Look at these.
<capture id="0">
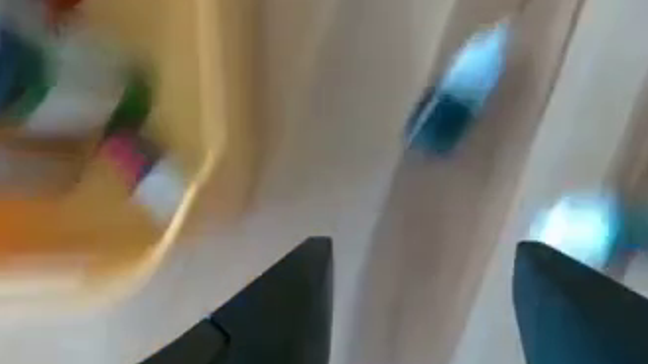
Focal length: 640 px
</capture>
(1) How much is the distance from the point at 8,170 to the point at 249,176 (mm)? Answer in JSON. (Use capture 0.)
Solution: {"result_mm": 84}
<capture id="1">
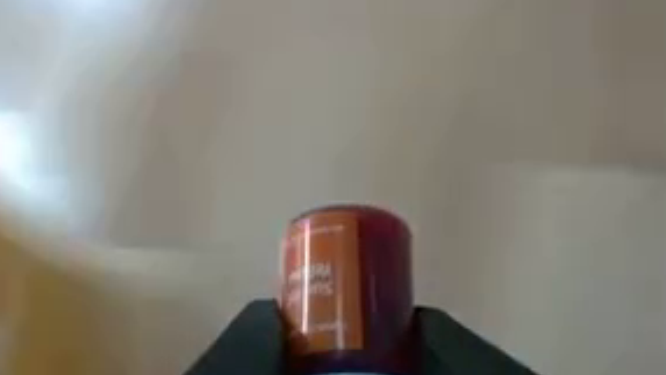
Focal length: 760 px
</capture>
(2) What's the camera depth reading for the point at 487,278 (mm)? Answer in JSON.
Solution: {"result_mm": 163}
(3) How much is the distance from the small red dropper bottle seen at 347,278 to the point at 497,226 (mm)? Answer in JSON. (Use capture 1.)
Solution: {"result_mm": 76}
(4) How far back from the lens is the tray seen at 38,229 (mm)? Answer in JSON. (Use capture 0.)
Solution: {"result_mm": 255}
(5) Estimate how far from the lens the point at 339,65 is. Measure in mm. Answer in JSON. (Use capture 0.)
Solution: {"result_mm": 242}
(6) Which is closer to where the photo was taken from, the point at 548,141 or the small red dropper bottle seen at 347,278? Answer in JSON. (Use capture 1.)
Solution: {"result": "small red dropper bottle seen at 347,278"}
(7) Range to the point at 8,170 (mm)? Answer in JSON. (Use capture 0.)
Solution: {"result_mm": 234}
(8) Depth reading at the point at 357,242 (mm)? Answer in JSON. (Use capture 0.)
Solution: {"result_mm": 239}
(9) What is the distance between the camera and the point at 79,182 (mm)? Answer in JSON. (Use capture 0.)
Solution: {"result_mm": 266}
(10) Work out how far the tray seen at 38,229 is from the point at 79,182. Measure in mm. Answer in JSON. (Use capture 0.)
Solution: {"result_mm": 24}
